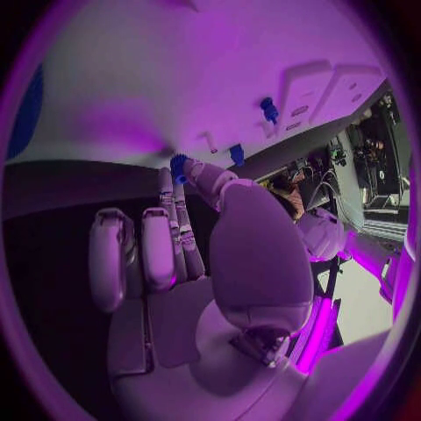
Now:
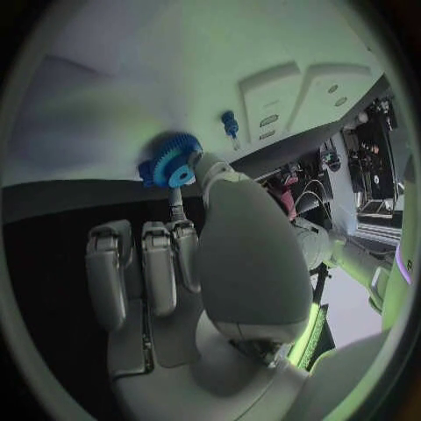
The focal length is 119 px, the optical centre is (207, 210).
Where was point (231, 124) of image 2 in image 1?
[270, 111]
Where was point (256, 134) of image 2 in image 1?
[286, 124]
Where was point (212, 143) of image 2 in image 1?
[245, 130]
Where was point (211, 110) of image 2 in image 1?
[257, 93]
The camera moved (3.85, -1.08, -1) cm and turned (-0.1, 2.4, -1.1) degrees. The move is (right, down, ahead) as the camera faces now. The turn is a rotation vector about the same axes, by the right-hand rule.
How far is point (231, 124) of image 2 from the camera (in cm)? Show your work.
In image 1: (270, 111)
Lens distortion: too large to triangulate
Depth by eye ≈ 10.2 cm
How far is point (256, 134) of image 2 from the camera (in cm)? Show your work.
In image 1: (286, 124)
Lens distortion: too large to triangulate
Depth by eye ≈ 14.0 cm
